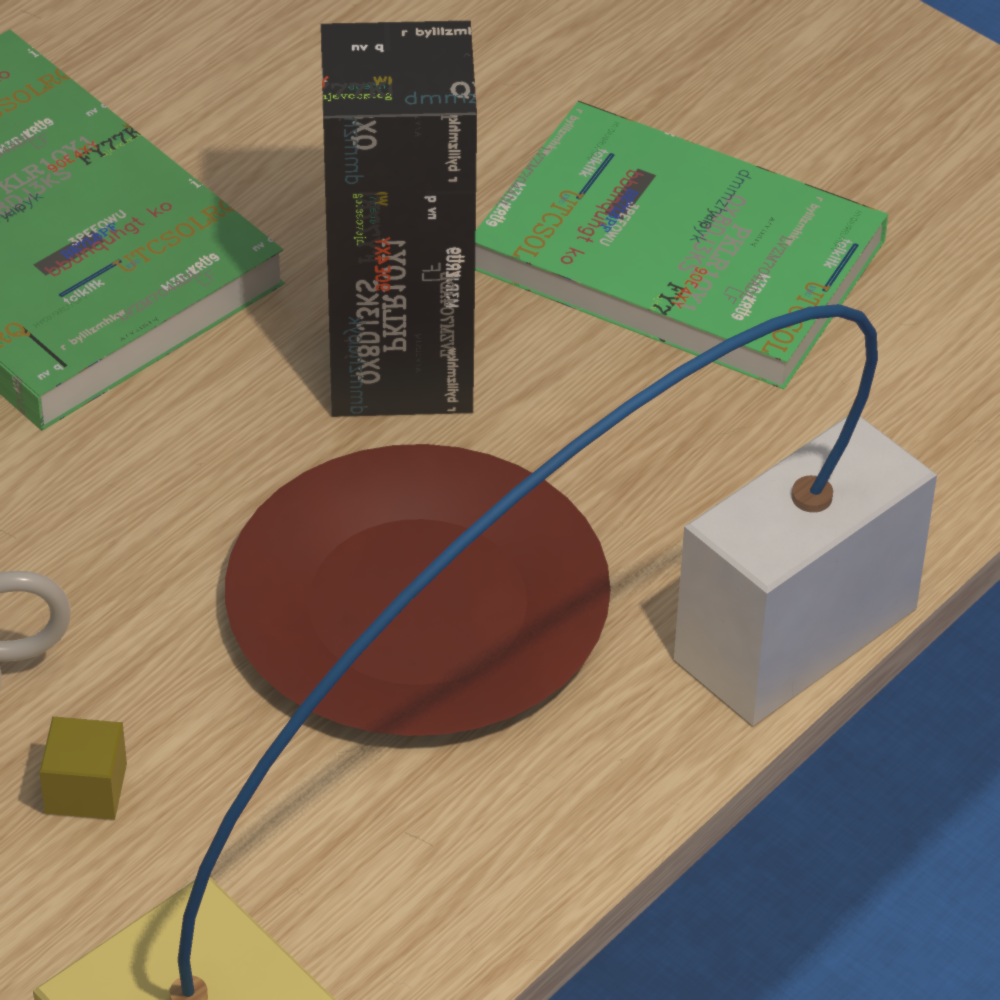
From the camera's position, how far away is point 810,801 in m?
2.56

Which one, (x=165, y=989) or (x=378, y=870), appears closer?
(x=165, y=989)

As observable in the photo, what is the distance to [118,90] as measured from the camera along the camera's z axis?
2.04 metres

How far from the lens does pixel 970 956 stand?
97.29 inches

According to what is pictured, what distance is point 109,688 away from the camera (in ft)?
5.71

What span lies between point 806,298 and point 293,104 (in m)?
0.33

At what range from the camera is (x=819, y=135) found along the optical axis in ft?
6.62

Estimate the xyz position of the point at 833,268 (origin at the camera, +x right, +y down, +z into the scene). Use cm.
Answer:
(17.7, -12.3, 191.5)

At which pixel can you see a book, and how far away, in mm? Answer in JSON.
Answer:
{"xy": [677, 241], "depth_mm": 1928}

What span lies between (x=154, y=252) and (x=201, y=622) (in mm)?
239

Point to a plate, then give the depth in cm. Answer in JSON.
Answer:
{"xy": [456, 628], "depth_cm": 176.5}

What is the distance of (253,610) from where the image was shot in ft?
5.77

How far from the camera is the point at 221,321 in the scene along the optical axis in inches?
75.22

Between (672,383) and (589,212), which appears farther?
(589,212)

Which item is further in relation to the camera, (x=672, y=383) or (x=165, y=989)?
(x=165, y=989)

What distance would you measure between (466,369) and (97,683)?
0.26 meters

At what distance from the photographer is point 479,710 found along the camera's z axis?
5.637 feet

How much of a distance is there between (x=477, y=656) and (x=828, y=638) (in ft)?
0.56

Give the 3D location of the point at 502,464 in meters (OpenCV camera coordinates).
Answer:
(0.001, -0.018, 1.823)
